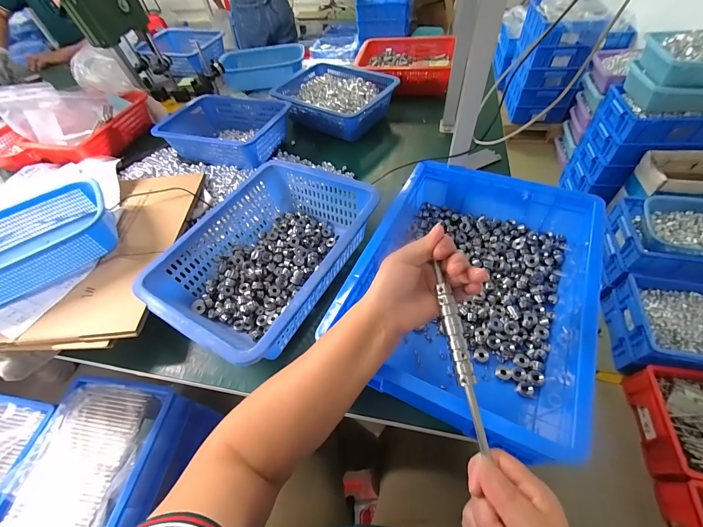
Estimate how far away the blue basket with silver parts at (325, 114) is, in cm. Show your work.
Endpoints: (278, 87), (380, 121)
Real size ≈ 31.3 cm
Size in pixels = √((380 - 278)² + (121 - 87)²) = 108 px
Focal length ≈ 300 px
Depth = focal length × real size / size in pixels = 300 × 31.3 / 108 = 86.9 cm
